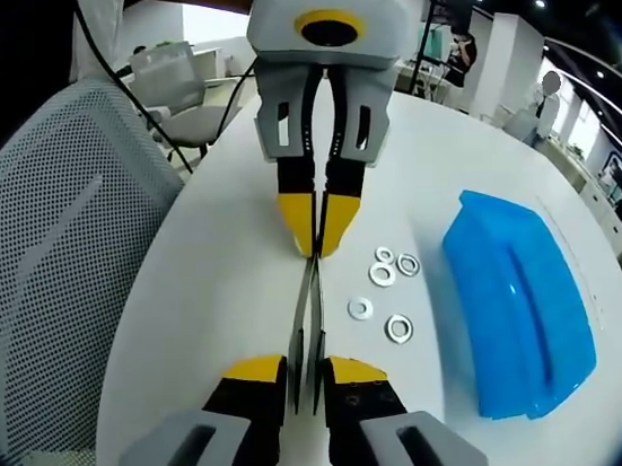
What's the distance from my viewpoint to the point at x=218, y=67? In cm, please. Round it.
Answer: 313
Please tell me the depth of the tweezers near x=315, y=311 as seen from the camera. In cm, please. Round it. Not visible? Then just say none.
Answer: 14
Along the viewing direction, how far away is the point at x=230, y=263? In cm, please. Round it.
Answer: 16
